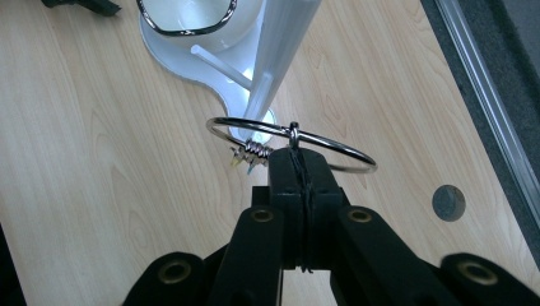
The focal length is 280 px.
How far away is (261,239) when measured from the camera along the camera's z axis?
0.065 metres

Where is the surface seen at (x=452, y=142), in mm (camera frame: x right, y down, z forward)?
(256, -16, 382)

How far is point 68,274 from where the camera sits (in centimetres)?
30.3

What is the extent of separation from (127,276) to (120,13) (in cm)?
31.4

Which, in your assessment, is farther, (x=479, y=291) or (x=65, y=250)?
(x=65, y=250)

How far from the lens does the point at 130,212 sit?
0.318 m

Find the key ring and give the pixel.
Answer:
[293, 143]

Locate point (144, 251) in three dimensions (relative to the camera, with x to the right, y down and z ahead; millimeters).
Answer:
(-142, 112, 315)

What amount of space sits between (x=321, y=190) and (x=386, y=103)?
1.098 ft

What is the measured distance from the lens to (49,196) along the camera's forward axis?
0.309 m

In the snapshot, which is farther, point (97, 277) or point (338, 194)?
point (97, 277)

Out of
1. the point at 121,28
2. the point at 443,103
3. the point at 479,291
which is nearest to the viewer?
the point at 479,291

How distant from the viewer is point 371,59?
378 mm

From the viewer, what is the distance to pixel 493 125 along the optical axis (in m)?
1.081

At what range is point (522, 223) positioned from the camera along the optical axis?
1.065 m

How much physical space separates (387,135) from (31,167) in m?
0.434

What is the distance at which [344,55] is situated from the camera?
14.71 inches

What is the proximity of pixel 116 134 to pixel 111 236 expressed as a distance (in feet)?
0.386
